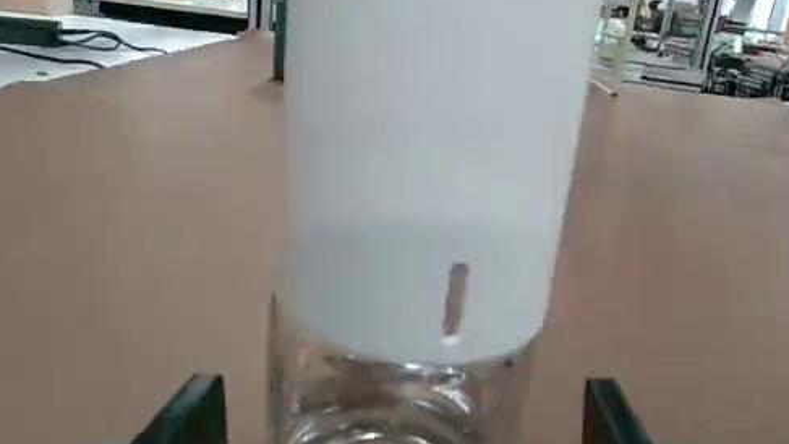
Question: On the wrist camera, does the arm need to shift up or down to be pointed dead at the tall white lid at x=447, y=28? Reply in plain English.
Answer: In my own camera frame, to point at the tall white lid at x=447, y=28 I have to go up.

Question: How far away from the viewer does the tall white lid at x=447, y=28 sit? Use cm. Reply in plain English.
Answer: The distance from the camera to the tall white lid at x=447, y=28 is 10.2cm.

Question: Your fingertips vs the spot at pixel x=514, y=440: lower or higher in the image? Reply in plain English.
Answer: The fingertips are higher in the image.

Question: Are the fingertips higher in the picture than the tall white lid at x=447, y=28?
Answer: No.

